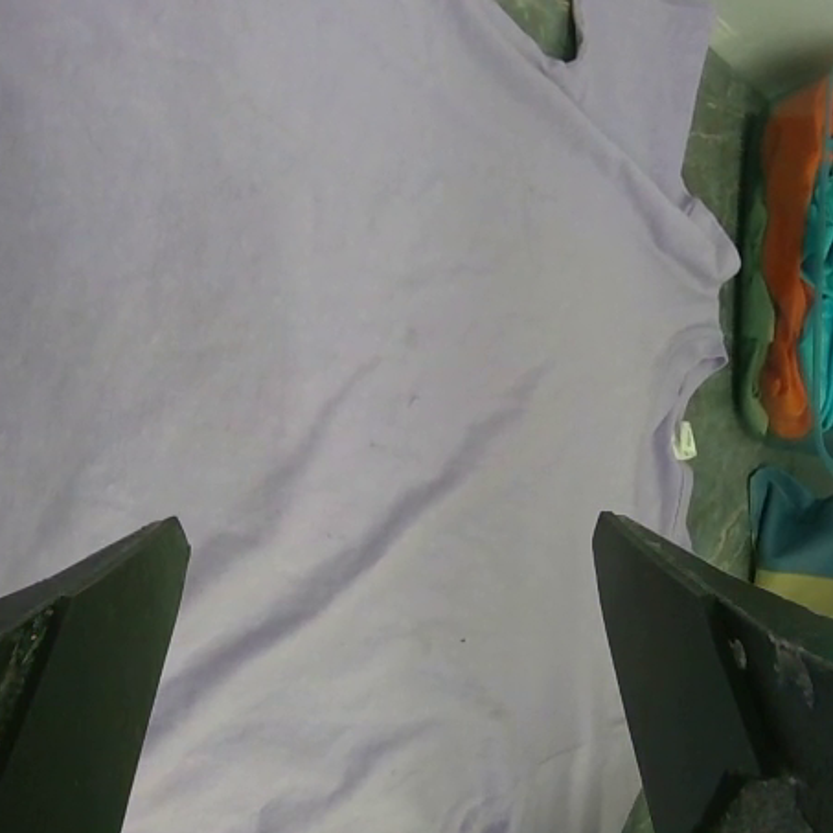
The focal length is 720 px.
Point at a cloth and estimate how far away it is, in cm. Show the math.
Pixel: (795, 133)
Endpoints: (762, 392), (830, 82)
Apparent size = sqrt((830 - 762)^2 + (392 - 82)^2) = 317 px
Physical size ≈ 24.7 cm
Depth = focal length * physical size / apparent size = 720 * 24.7 / 317 = 56.1 cm
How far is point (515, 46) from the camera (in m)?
0.397
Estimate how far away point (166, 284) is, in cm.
26.5
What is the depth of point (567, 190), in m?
0.439
